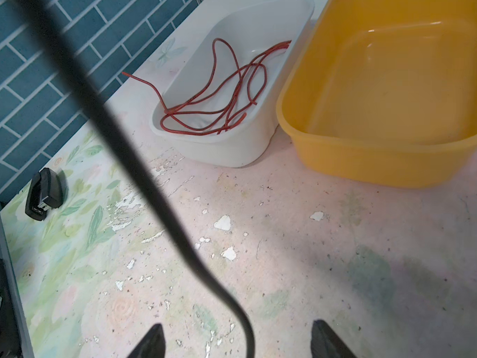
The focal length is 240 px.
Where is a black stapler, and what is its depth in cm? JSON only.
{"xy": [44, 195], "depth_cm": 39.9}
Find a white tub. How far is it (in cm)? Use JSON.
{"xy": [272, 22], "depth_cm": 35.8}
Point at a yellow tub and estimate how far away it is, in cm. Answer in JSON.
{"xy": [404, 86], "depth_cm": 25.6}
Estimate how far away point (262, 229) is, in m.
0.243
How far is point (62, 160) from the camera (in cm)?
50.3
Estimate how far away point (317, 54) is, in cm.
27.0
